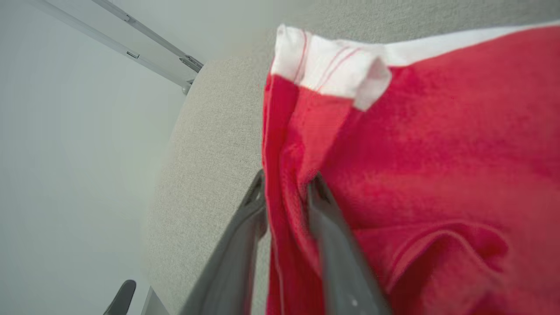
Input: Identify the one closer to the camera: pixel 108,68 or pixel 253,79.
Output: pixel 253,79
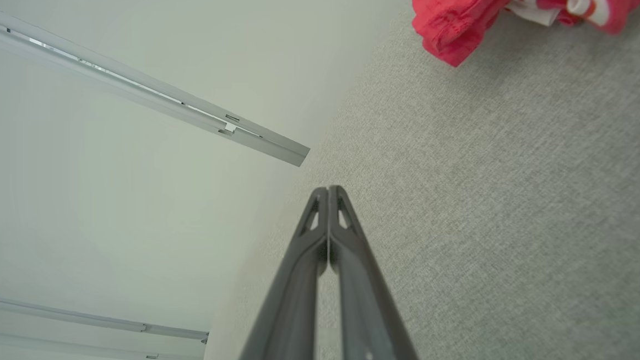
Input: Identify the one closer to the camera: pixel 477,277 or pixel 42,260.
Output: pixel 477,277
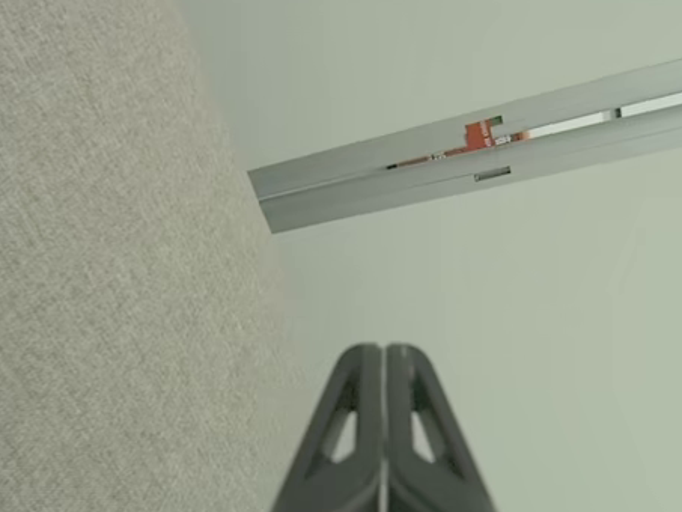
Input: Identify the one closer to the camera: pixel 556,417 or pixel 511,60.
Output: pixel 511,60
